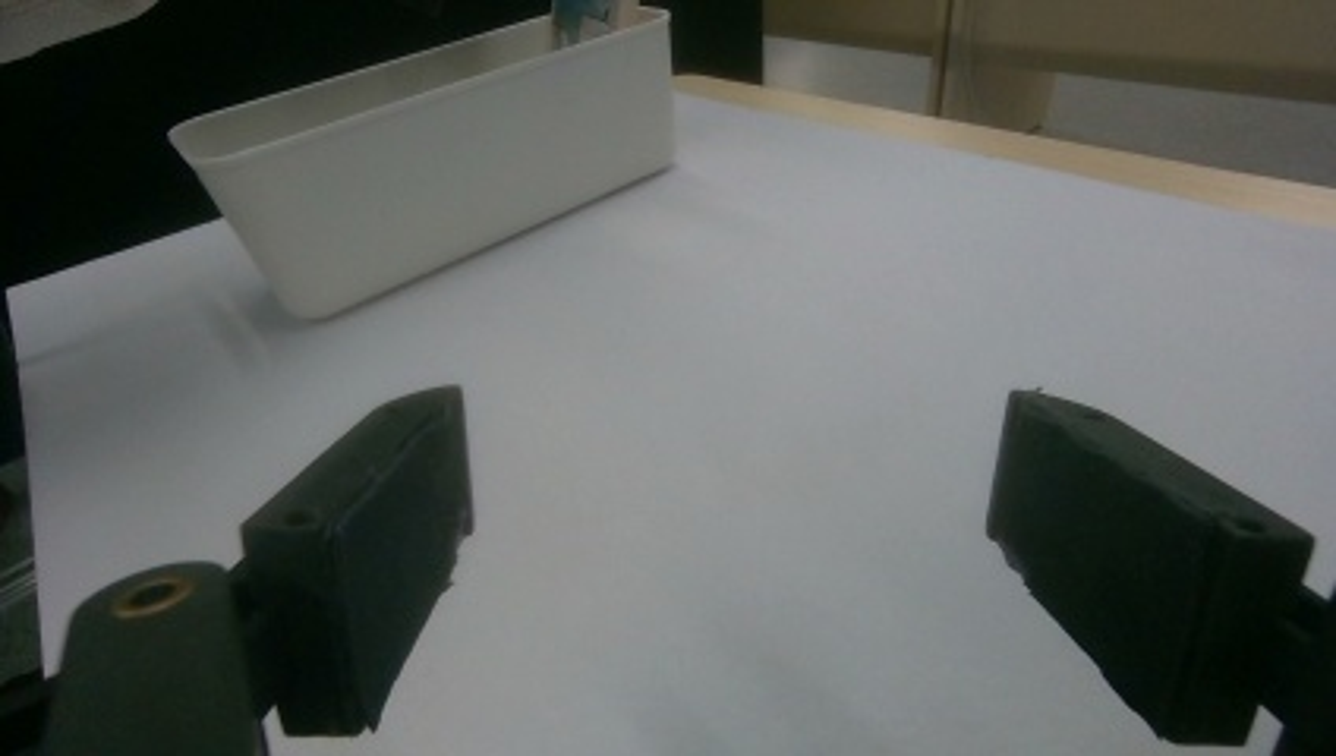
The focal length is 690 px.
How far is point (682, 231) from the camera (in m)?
0.394
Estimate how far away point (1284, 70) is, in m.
1.249
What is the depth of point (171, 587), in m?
0.063
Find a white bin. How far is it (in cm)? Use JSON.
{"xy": [382, 168], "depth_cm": 34.7}
